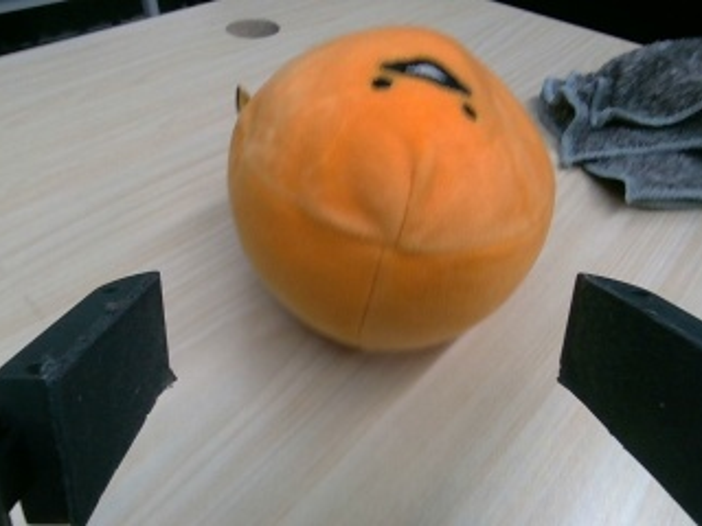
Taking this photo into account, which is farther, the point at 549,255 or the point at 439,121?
the point at 549,255

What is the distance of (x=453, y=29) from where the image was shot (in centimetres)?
46.0

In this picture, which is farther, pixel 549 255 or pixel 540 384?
pixel 549 255

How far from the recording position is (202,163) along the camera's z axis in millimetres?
285

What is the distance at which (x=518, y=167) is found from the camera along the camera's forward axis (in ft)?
0.474

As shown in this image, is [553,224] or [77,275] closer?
[77,275]

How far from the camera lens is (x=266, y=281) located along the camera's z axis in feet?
0.517

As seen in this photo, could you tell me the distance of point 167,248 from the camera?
0.233 meters

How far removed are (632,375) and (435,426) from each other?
10.4 cm

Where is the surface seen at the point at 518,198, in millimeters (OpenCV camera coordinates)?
(49, -19, 142)

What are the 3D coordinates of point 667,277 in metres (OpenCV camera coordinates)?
(0.156, 0.007, 0.243)

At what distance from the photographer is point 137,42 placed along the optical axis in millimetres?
404

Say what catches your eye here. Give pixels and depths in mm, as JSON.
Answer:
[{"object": "plush toy", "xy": [395, 187], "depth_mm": 126}]

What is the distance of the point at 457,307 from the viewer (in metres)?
0.145

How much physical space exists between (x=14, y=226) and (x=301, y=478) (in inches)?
7.82

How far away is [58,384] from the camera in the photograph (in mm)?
59

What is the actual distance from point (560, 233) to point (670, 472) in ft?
0.652

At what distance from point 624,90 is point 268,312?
0.255 m
